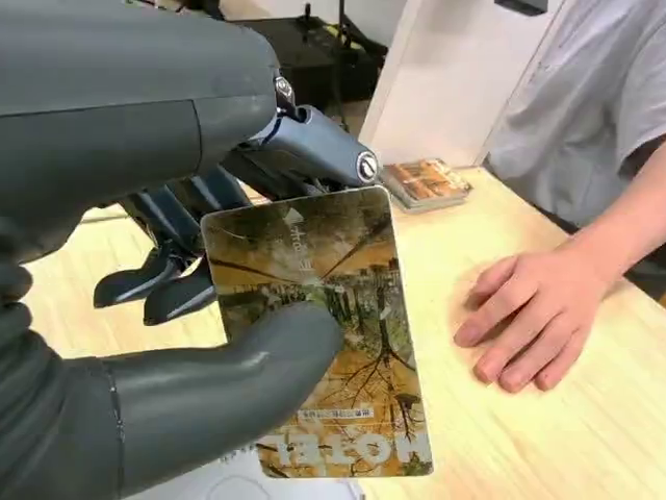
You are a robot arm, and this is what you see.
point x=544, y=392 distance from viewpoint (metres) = 0.274
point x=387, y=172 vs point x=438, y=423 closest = point x=438, y=423
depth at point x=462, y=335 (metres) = 0.284
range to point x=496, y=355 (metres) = 0.268
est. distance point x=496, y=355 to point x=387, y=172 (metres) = 0.182
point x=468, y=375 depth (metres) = 0.268
